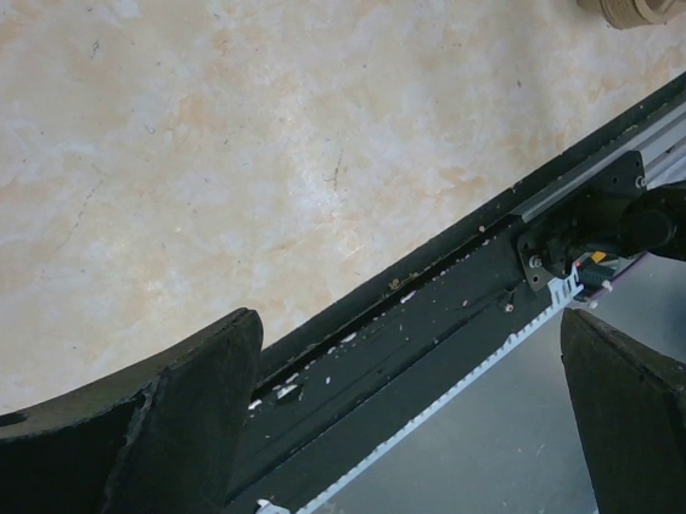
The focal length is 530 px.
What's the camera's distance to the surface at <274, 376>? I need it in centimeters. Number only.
43.2

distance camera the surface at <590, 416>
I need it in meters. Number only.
0.117

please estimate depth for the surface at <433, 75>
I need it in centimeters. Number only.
42.2

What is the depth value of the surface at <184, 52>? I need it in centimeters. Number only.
34.1

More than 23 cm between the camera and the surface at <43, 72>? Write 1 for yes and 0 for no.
1

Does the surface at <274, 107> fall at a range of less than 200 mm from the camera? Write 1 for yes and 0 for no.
0

